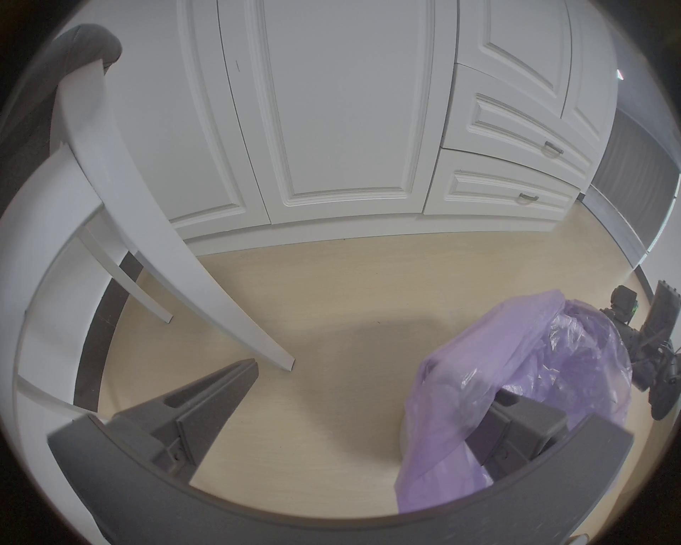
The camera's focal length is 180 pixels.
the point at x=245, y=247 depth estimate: 51cm.
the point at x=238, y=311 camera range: 16cm.
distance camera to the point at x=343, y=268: 46cm.
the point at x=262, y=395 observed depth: 29cm.
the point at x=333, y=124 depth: 28cm.
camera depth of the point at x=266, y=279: 45cm.
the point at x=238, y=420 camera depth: 25cm.
